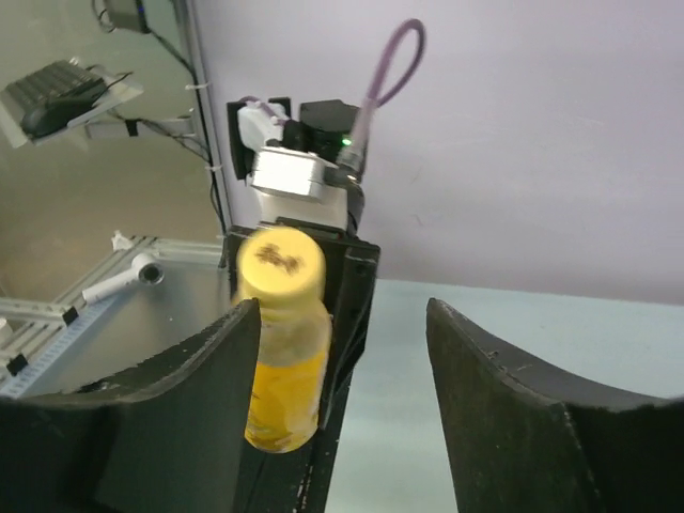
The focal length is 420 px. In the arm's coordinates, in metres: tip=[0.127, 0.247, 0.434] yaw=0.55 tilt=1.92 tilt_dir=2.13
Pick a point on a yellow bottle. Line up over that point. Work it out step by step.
Yellow bottle: pixel (281, 262)
Spot straight below the gripper: below the image
Error right in the image ≈ -0.026 m
Error up in the image ≈ 0.026 m
Image right, in the arm's axes = (cos(yaw), sin(yaw)) = (cos(0.55), sin(0.55)) = (0.853, 0.523)
Image up, in the arm's axes = (-sin(yaw), cos(yaw)) = (-0.523, 0.853)
Move = error right × image right + error up × image up = -0.026 × (0.853, 0.523) + 0.026 × (-0.523, 0.853) = (-0.036, 0.009) m
Target = tip + move = (0.127, 0.247) + (-0.036, 0.009) = (0.091, 0.256) m
Length of the move = √((-0.036)² + 0.009²) = 0.037 m
Already lined up (within 0.02 m)? 0.037 ≥ 0.02, so no
